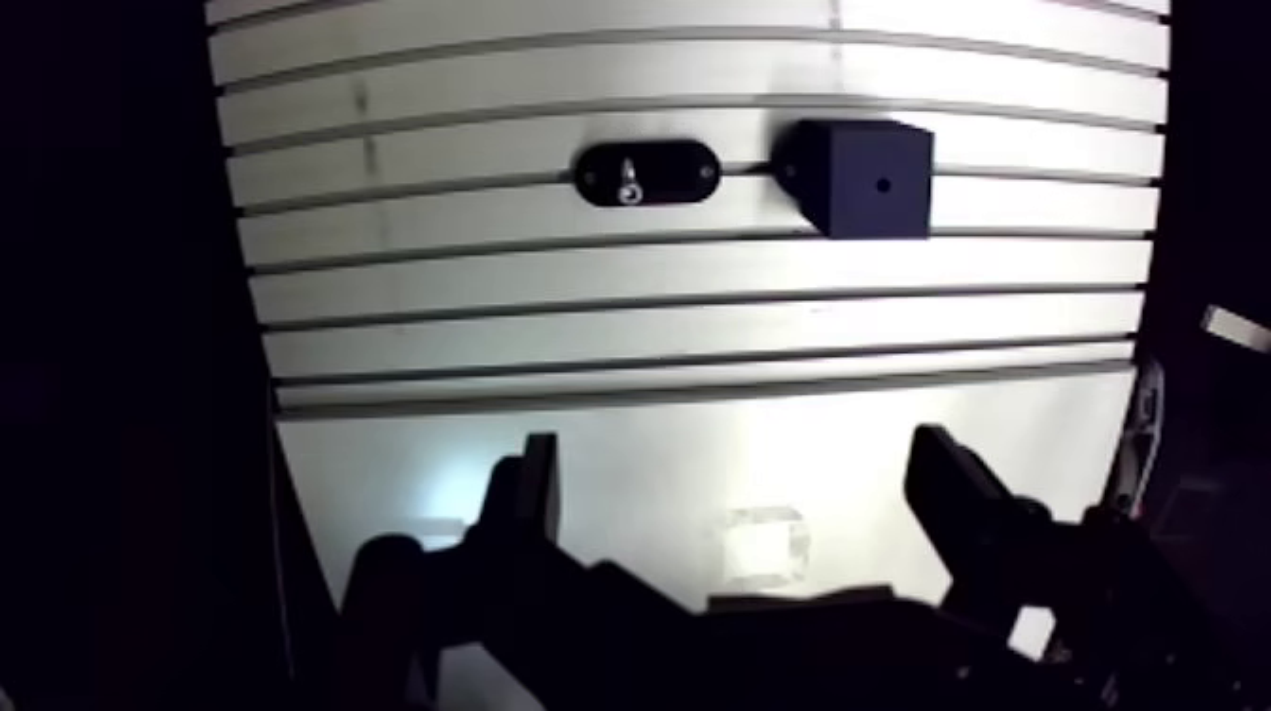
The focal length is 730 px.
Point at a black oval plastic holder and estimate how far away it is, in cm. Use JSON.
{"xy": [647, 174], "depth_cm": 49.4}
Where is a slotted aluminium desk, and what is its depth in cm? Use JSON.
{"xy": [568, 360], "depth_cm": 57.3}
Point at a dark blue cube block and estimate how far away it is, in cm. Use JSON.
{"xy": [863, 174], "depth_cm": 44.1}
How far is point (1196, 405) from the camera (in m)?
1.713
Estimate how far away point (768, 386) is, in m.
0.580
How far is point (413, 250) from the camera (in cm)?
53.9
